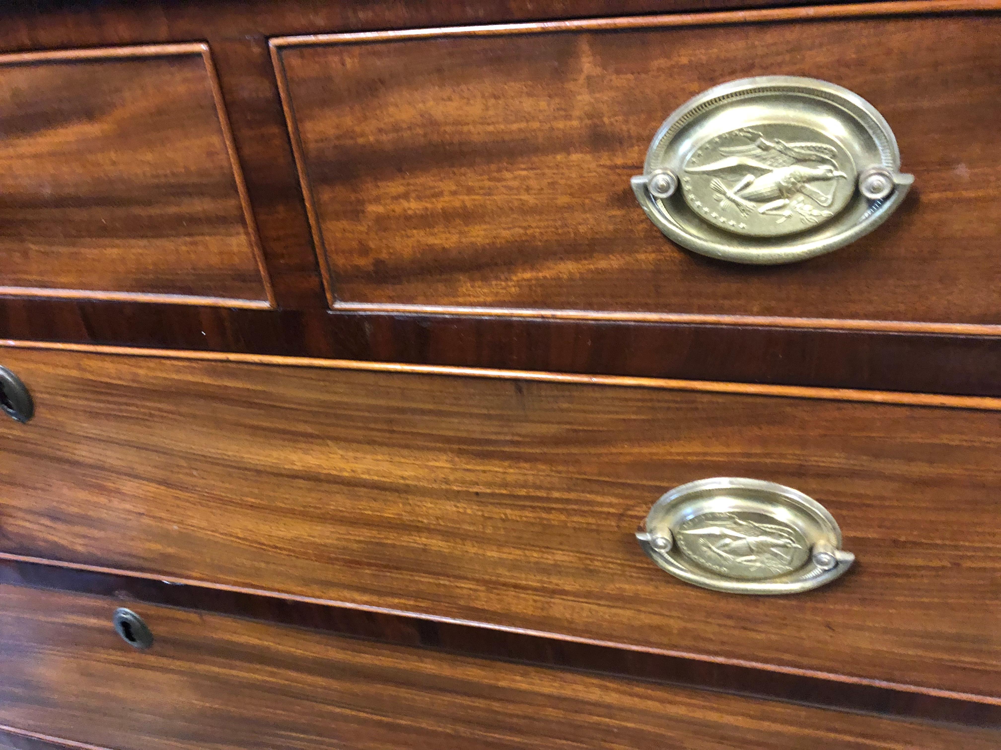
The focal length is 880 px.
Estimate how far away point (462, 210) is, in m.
0.317
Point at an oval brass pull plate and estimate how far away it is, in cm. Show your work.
Pixel: (771, 170)
Endpoints: (633, 182), (899, 160)
Size in the image = √((899 − 633)² + (182 − 160)²) = 267 px
Real size ≈ 8.6 cm
Distance = focal length × real size ÷ size in the image = 880 × 8.6 ÷ 267 = 28.3 cm
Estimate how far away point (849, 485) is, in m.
0.335
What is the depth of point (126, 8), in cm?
30.7
